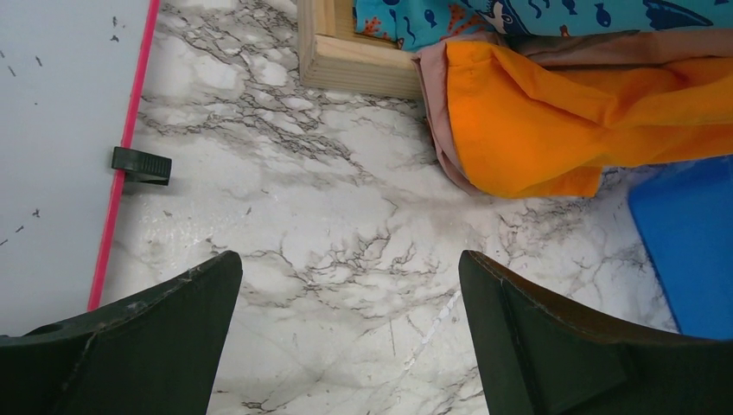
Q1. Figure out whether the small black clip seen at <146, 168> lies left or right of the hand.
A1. Left.

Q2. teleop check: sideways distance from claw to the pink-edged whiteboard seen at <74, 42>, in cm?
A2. Left: 14.9 centimeters.

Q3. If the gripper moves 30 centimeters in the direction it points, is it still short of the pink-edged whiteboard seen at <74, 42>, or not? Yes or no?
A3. No.

